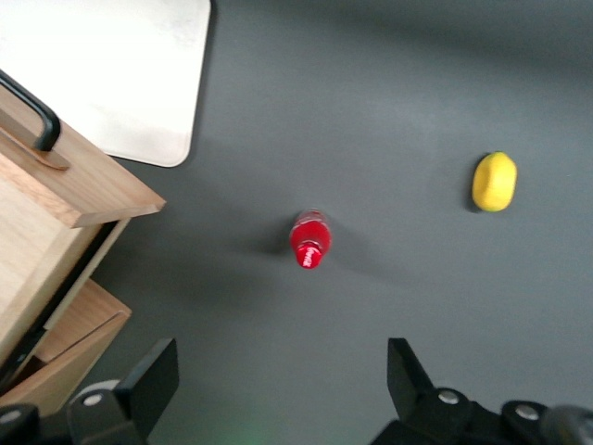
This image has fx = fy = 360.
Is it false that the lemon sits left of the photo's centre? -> yes
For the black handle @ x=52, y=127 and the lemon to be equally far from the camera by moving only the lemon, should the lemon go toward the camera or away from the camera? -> toward the camera
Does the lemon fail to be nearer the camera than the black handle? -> yes
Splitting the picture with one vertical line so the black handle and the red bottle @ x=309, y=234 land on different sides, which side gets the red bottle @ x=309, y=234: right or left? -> right
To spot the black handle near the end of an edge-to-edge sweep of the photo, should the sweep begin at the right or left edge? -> right
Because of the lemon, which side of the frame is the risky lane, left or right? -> right
